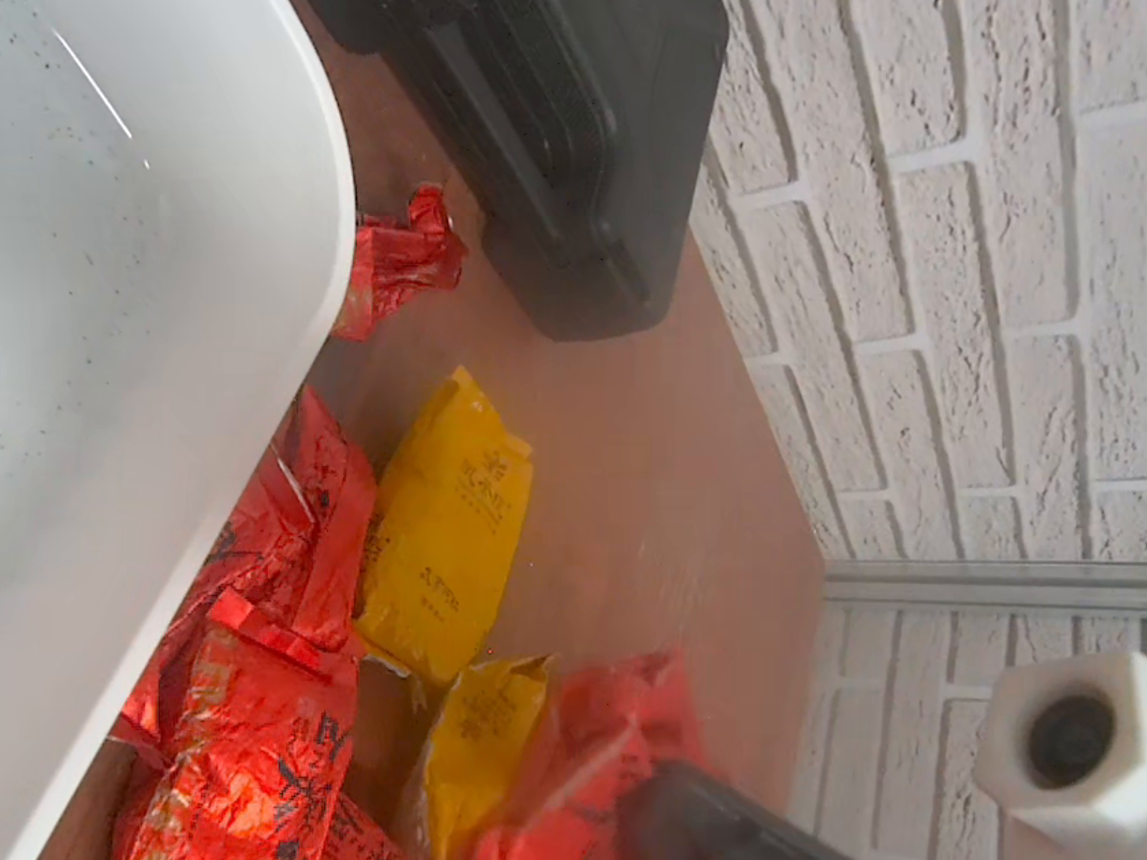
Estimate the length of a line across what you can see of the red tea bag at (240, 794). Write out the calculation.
Real span ≈ 5.0 cm
Endpoints: (165, 774), (329, 819)
Span in the image = sqrt((329 - 165)^2 + (819 - 774)^2) = 170 px
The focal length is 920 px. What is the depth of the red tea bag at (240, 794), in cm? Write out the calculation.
Depth = focal length * real span / span in the image = 920 * 5.0 / 170 = 27.1 cm
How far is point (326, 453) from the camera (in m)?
0.293
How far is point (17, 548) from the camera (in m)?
0.235
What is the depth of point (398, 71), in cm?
36.1
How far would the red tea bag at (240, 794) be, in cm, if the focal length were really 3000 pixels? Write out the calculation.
Depth = focal length * real span / span in the image = 3000 * 5.0 / 170 = 88.2 cm
